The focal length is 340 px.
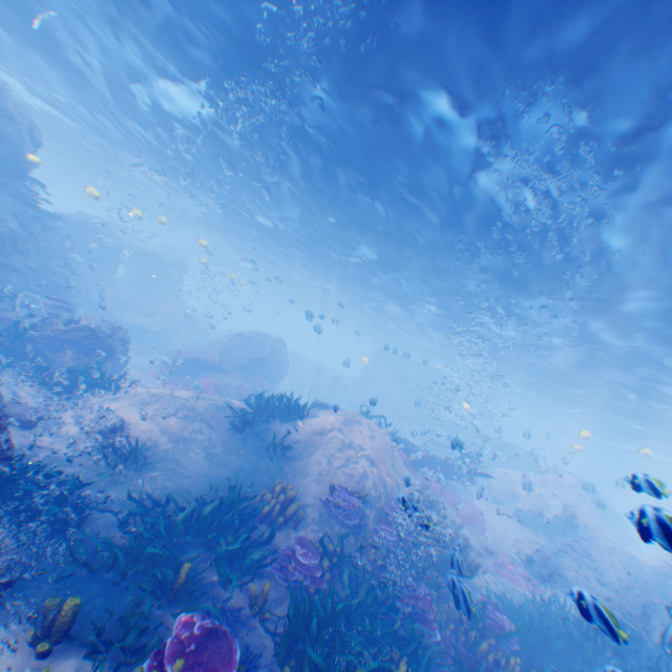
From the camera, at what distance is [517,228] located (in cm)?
1275

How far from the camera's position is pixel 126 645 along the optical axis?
14.6 feet

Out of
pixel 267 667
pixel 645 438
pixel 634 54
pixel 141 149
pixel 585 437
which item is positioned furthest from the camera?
pixel 645 438

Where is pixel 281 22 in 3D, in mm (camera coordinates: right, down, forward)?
(-1482, -8592, 9211)

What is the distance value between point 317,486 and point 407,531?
120 inches

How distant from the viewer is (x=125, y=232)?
29797 millimetres

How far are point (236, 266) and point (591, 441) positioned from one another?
55.0 meters

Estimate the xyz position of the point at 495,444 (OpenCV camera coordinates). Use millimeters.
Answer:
(16023, 10946, 33844)

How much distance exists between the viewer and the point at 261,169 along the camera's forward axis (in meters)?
17.3

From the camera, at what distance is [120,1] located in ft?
36.4

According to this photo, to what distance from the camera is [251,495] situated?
9.21 meters

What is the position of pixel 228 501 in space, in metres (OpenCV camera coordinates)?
(-2.58, 3.96, 8.05)

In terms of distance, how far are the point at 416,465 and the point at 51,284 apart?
69.0 ft

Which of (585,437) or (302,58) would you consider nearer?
(302,58)

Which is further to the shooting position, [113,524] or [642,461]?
[642,461]

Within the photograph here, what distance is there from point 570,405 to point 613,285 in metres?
26.1

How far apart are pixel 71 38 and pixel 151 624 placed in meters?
20.9

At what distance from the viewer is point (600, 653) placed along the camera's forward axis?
9.73 metres

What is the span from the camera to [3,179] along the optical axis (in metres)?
14.8

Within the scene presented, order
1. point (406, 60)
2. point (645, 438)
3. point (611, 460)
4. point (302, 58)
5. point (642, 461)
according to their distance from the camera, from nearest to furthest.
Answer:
point (406, 60) < point (302, 58) < point (645, 438) < point (642, 461) < point (611, 460)

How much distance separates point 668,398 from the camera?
2136 centimetres

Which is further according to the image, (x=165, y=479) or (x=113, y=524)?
(x=165, y=479)

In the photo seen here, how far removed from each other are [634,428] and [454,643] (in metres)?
34.3
